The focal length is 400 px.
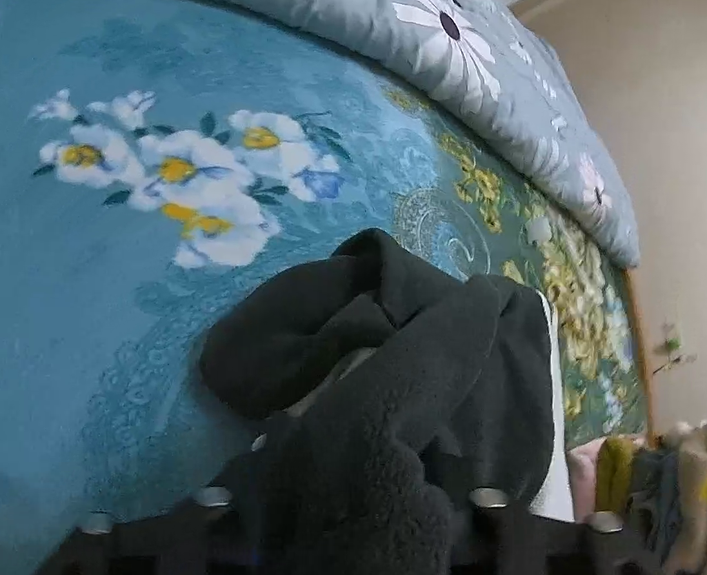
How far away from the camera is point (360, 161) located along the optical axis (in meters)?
0.355

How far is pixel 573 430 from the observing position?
1.570ft

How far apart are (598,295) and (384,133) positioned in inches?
23.19

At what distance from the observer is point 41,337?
6.26 inches

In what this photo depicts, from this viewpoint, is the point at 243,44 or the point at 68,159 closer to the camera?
the point at 68,159

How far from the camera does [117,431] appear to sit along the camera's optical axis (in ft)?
0.558

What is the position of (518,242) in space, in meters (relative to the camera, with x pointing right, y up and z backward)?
(0.228, 0.064, -0.515)

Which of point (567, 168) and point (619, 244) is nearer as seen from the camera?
point (567, 168)

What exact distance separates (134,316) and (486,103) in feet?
1.670

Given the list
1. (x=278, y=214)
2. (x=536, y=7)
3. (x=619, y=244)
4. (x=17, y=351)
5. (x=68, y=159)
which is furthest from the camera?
(x=536, y=7)

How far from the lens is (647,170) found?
1843mm

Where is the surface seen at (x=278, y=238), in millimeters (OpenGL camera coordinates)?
(-52, 35, -274)

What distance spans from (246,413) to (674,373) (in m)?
2.249

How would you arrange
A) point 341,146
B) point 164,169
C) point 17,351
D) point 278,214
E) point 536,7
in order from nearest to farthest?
point 17,351 → point 164,169 → point 278,214 → point 341,146 → point 536,7

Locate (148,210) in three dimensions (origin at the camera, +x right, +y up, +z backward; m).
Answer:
(-0.126, 0.049, -0.219)

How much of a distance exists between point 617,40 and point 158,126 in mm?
3211

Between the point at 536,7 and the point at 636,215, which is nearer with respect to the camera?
the point at 636,215

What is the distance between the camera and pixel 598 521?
0.196 ft

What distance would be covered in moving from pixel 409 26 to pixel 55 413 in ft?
1.660

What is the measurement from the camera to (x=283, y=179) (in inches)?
11.57

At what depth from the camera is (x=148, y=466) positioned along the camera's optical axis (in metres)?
0.174

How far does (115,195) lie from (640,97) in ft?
9.493

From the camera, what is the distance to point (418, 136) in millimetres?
434
